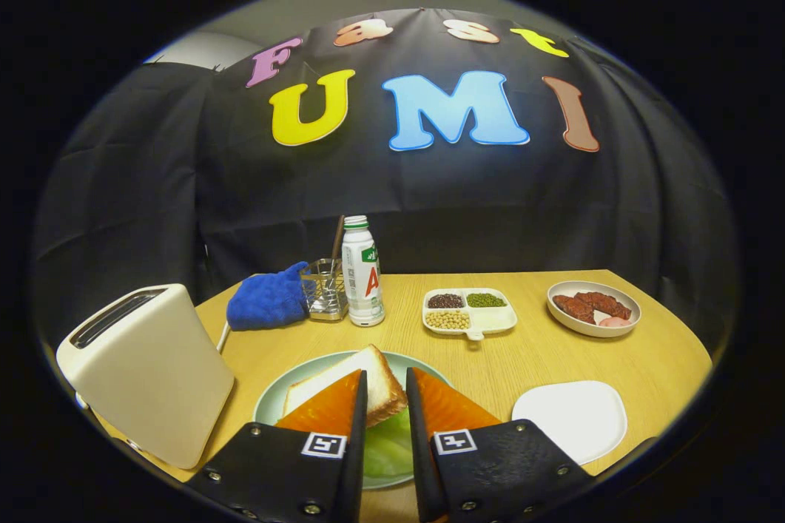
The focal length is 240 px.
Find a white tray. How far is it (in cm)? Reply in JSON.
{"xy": [489, 319], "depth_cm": 38.1}
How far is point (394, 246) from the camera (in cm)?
63.6
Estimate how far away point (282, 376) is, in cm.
24.0
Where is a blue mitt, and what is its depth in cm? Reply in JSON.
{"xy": [265, 305], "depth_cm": 40.6}
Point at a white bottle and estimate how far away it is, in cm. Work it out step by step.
Position in the image: (361, 257)
Edge pixels: (343, 272), (379, 268)
Size in the image = sqrt((379 - 343)**2 + (272 - 268)**2) = 36 px
True size ~ 5.8 cm
Distance from the camera = focal length * true size / size in the image = 240 * 5.8 / 36 = 38.7 cm
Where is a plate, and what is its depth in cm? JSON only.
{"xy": [269, 405], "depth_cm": 19.9}
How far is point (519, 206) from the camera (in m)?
0.520
